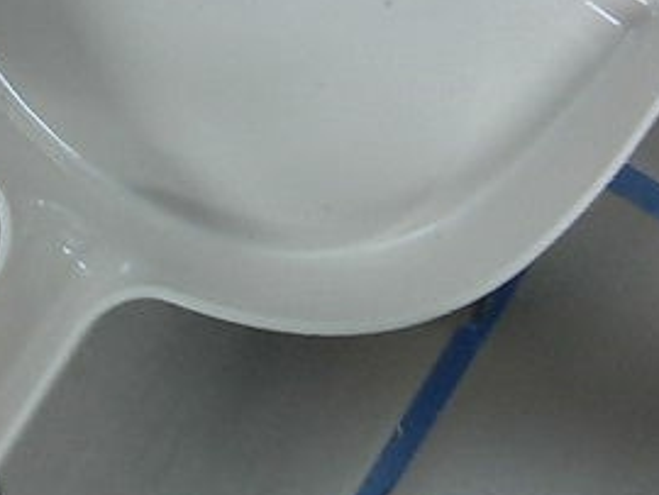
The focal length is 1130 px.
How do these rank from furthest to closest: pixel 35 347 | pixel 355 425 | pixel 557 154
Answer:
pixel 355 425 > pixel 557 154 > pixel 35 347

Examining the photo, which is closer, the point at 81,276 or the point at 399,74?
the point at 81,276

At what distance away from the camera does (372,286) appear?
1.081 feet

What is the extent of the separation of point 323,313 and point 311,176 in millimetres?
42

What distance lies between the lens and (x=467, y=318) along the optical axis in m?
0.363

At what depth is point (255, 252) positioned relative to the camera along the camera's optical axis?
0.335 m

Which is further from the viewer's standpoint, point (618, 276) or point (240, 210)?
point (618, 276)

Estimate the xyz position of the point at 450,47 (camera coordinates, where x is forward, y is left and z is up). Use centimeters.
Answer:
(33.4, -3.5, 5.9)

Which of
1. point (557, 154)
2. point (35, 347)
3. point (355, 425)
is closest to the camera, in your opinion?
point (35, 347)

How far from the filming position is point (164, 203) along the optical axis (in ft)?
1.093

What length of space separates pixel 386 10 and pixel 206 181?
73 mm

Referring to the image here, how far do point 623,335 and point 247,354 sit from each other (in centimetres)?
12.1

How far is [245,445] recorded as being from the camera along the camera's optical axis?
0.356 m

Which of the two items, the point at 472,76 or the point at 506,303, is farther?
the point at 506,303

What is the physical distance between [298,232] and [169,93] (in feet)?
0.185

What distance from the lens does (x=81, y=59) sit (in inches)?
12.86

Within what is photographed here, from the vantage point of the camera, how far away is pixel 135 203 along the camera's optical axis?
331 millimetres

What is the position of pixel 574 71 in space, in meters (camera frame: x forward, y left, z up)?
(0.334, -0.071, 0.051)

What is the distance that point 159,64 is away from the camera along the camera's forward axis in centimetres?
33.0

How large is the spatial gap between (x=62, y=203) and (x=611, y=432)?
0.190 meters

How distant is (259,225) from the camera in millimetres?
336

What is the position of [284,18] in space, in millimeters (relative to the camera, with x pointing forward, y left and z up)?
(333, 13, 68)
